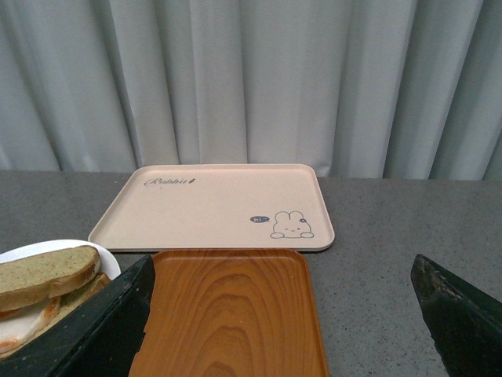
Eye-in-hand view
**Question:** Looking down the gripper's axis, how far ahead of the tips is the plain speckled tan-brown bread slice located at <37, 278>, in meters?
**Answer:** 0.156 m or so.

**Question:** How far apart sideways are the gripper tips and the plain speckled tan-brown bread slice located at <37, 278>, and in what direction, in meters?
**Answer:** Something like 0.231 m left.

